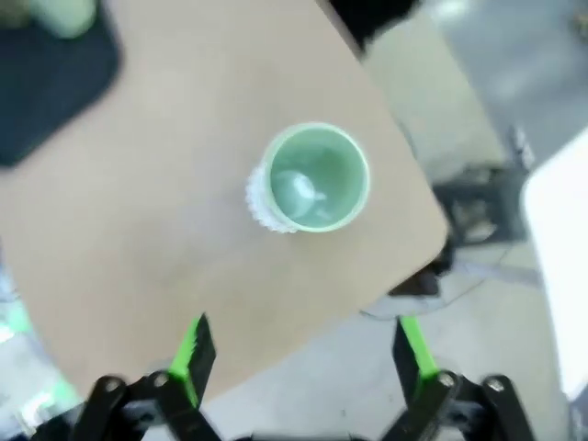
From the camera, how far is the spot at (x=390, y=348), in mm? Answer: 1361
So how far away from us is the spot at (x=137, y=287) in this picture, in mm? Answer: 390
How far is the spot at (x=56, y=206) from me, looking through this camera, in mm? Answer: 366
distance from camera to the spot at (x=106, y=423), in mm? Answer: 73
